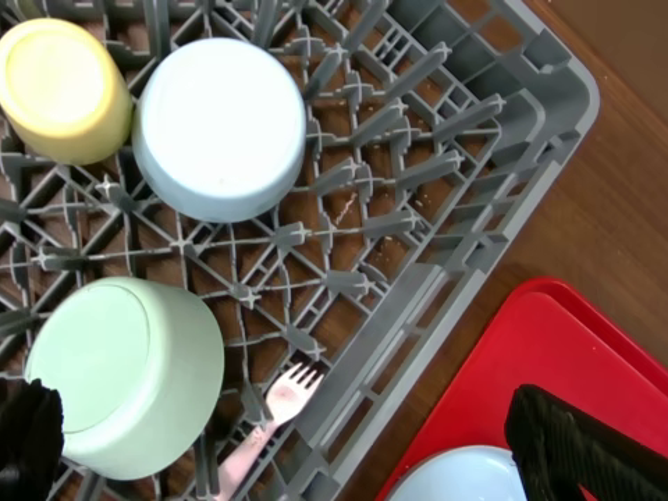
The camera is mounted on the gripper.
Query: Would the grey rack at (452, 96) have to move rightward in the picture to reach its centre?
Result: no
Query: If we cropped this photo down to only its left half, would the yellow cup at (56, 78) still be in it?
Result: yes
